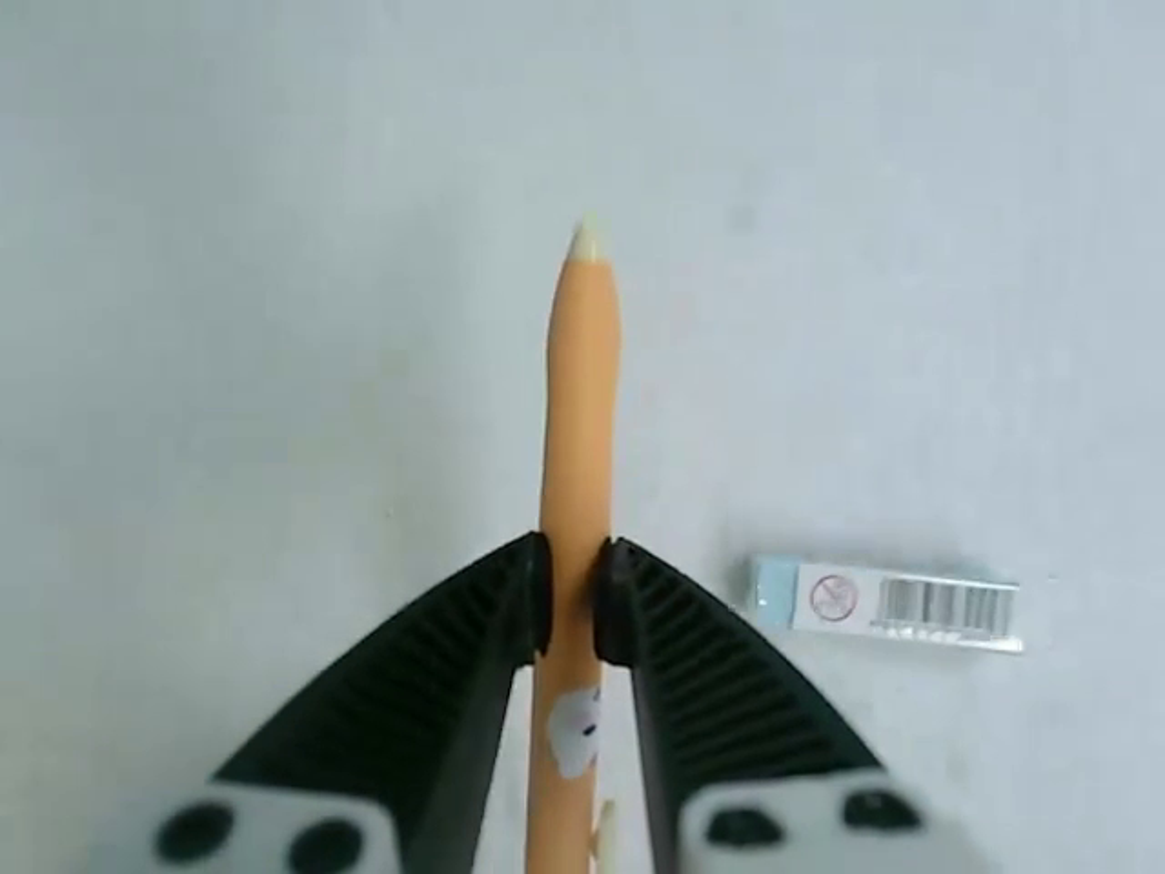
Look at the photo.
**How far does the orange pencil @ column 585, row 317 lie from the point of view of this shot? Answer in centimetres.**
13.4 cm

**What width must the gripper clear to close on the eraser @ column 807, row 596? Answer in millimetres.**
14 mm

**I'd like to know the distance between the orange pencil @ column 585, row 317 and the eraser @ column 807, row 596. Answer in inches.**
3.3 in

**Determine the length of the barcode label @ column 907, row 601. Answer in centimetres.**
2.8 cm

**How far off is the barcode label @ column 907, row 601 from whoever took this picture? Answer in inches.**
7.0 in

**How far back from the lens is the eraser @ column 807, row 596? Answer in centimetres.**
17.8 cm

